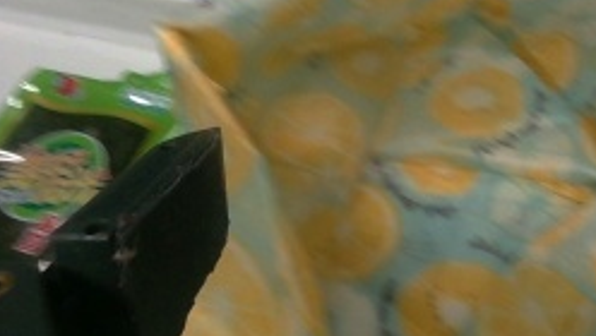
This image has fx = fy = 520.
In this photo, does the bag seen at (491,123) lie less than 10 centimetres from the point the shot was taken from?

No.

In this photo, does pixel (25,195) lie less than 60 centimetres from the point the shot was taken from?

Yes.

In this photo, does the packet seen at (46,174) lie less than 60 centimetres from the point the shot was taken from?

Yes.

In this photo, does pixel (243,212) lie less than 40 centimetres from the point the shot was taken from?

Yes.

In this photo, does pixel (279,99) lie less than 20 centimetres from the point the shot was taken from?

No.

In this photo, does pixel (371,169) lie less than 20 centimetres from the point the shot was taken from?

No.

